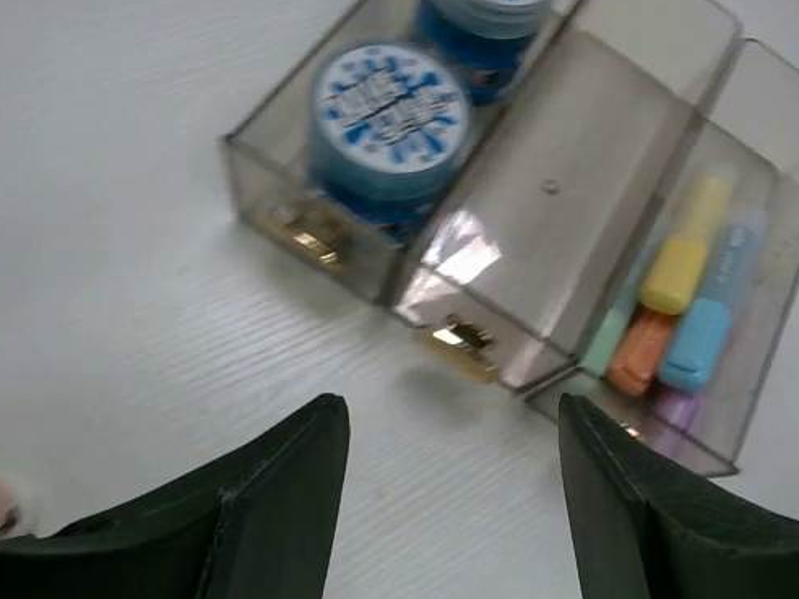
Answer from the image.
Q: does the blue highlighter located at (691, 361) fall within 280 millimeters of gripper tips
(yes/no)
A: yes
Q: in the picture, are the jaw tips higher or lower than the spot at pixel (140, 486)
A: higher
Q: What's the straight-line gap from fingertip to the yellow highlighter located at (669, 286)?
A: 189 millimeters
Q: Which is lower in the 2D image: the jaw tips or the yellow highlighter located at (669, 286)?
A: the jaw tips
